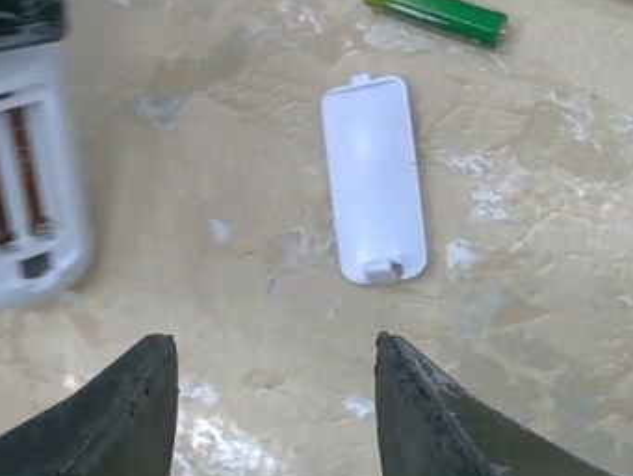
If you measured from the camera, would the point at x=62, y=378 or the point at x=587, y=185 be closer? The point at x=587, y=185
i need the depth for the point at x=10, y=300
Answer in centimeters. About 24.2 centimeters
Between the point at x=314, y=51 and the point at x=132, y=467, which is further from where the shot was taken? The point at x=314, y=51
I want to know how far the point at x=132, y=467 is from the point at x=38, y=335. Answer in centimeters. About 19.8 centimeters
From this vantage point, how far off is the point at x=557, y=21, in centimeters? About 23.3 centimeters
Find the depth of the point at x=38, y=335. Answer in centimeters. About 27.8 centimeters
Estimate, in the real 3D scene, the distance from the point at x=587, y=185 to the point at x=557, y=21. Answer in centimeters. About 4.8 centimeters
